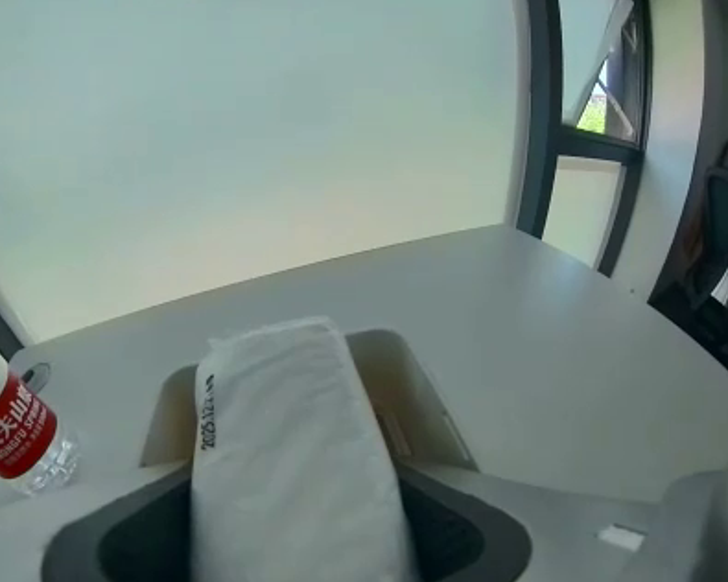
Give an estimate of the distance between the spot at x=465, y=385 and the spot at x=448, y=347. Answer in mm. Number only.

36

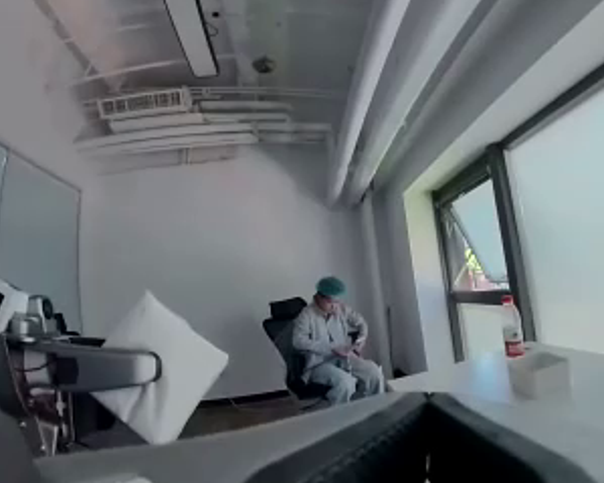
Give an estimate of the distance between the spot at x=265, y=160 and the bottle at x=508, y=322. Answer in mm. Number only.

3098

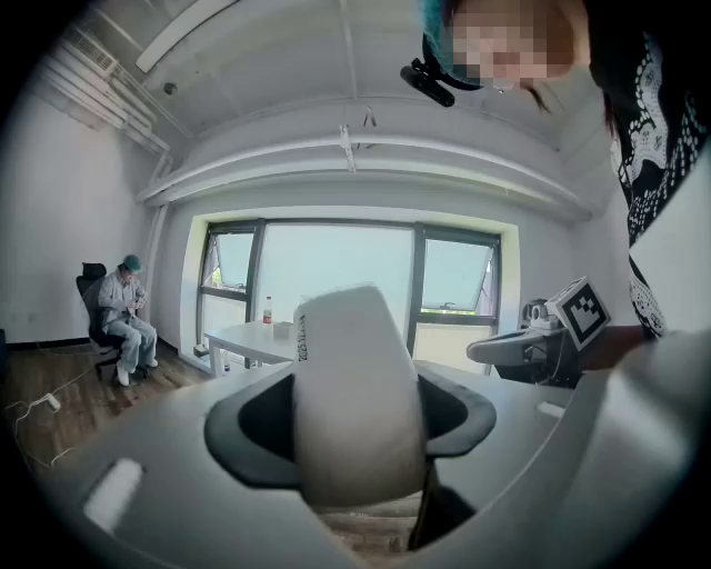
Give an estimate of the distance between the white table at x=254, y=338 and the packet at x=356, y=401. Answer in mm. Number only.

993

